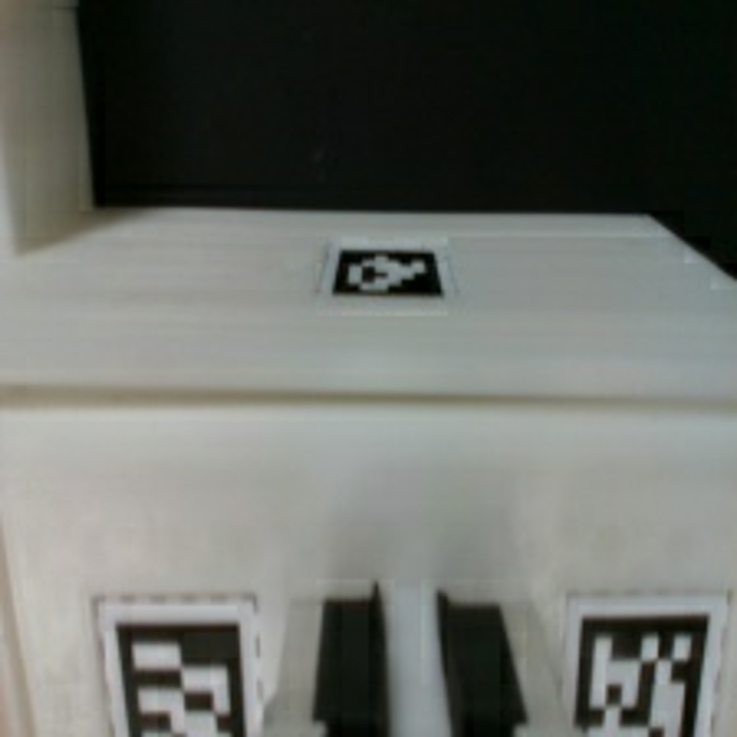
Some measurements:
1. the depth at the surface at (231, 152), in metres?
0.125 m
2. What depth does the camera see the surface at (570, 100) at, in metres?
0.121 m
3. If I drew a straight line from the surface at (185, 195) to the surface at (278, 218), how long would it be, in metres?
0.023 m
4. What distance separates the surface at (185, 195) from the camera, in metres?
0.127 m
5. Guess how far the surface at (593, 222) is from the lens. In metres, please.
0.124 m
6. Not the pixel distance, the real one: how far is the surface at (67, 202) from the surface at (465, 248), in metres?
0.088 m
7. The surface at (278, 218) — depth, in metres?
0.125 m
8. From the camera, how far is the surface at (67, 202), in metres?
0.117 m
